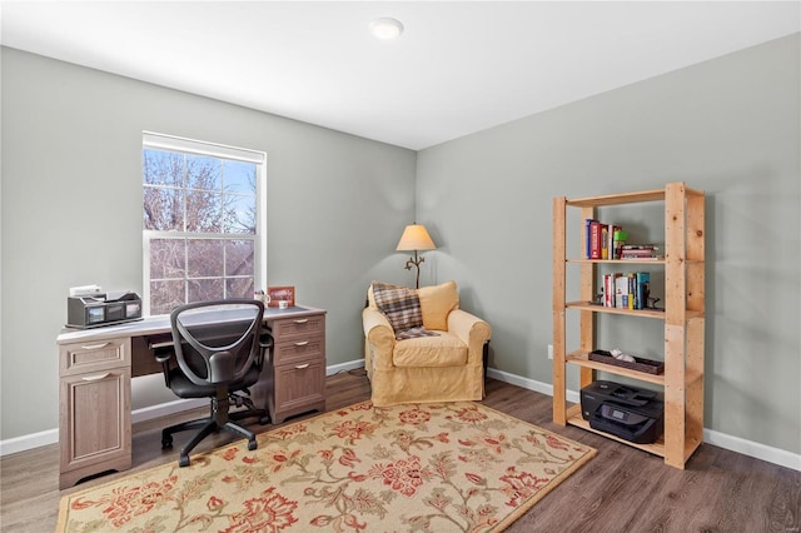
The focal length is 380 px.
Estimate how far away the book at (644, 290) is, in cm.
242.0
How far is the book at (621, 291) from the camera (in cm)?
249.2
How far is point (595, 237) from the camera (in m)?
2.61
